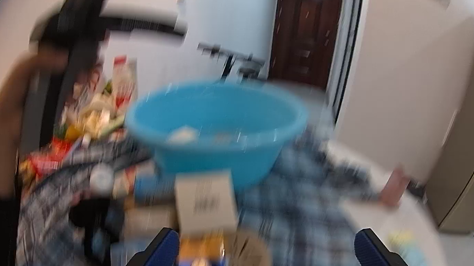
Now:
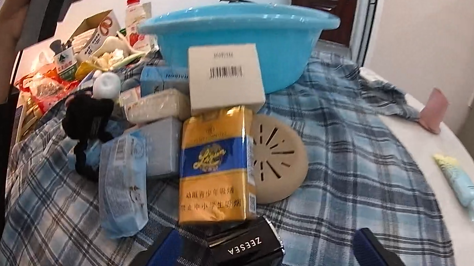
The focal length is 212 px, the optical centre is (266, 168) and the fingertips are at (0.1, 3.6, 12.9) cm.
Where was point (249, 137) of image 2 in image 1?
[227, 255]
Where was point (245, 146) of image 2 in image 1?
[223, 265]
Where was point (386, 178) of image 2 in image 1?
out of view
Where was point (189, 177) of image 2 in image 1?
out of view
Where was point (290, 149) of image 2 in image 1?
[259, 254]
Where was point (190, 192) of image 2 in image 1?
out of view
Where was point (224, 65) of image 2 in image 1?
[205, 196]
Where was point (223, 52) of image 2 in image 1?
[203, 184]
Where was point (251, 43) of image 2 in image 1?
[227, 168]
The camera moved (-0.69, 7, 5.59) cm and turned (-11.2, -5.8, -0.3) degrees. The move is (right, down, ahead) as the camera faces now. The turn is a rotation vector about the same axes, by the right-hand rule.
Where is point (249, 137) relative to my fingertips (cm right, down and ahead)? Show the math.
Same point in image 1: (227, 255)
Lens distortion: too large to triangulate
Depth by eye ≈ 15.1 cm
Right of the camera = (x - centre x) * depth / focal length = (249 - 266) * 15.1 / 212 = -1.2 cm
Down from the camera = (y - centre y) * depth / focal length = (137 - 168) * 15.1 / 212 = -2.2 cm
Offset = (right, down, depth) - fingertips = (-1.2, -2.2, 15.1) - (0.1, 3.6, 12.9) = (-1.3, -5.8, 2.2) cm
Between the fingers? no
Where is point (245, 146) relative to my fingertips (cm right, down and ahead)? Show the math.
Same point in image 1: (223, 265)
Lens distortion: too large to triangulate
Depth by eye ≈ 14.3 cm
Right of the camera = (x - centre x) * depth / focal length = (245 - 266) * 14.3 / 212 = -1.4 cm
Down from the camera = (y - centre y) * depth / focal length = (146 - 168) * 14.3 / 212 = -1.5 cm
Offset = (right, down, depth) - fingertips = (-1.4, -1.5, 14.3) - (0.1, 3.6, 12.9) = (-1.5, -5.1, 1.4) cm
Between the fingers? no
